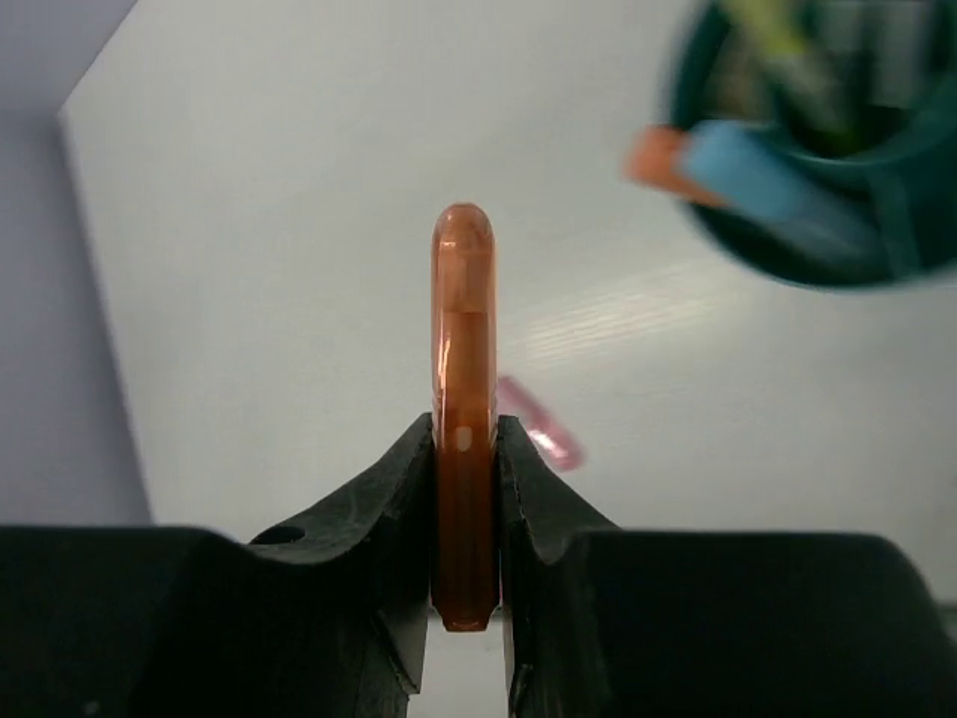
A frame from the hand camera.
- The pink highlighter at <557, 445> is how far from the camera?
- 0.400 m
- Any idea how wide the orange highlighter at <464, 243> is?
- 0.012 m
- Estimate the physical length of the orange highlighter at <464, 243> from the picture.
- 0.078 m
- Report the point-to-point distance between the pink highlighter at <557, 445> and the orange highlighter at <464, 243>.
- 0.308 m
